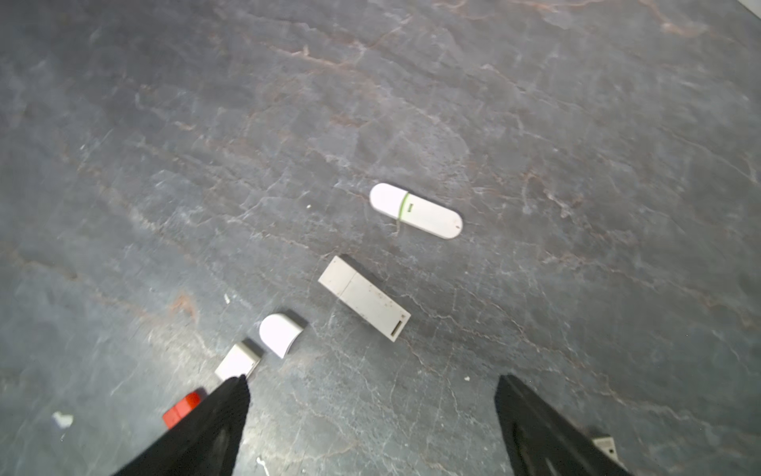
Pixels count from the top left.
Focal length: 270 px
Question: 0.9 centimetres: is the rounded white cover seen at (281, 332) wider than that?
Answer: yes

Question: I'd like the real length of the grey drive seen at (365, 297), please. In centimetres, please. Roughly is fine.
Answer: Estimated 6 centimetres.

Question: Teleop here, how wide is the grey drive seen at (365, 297) so I can set the jaws, in centimetres? Roughly is fine.
Answer: I'd put it at 2 centimetres.

Question: teleop here, will the white oval drive seen at (415, 210) fit between the pads at 3 centimetres open?
Answer: yes

Question: What's the length of the vector from the white oval drive seen at (415, 210) to the square white cover seen at (238, 361), in centimetres? Roughly is fine.
Answer: It comes to 13 centimetres.

Question: Along its longest axis, how long is the white oval drive seen at (415, 210), in centimetres? Roughly is fine.
Answer: It comes to about 6 centimetres.

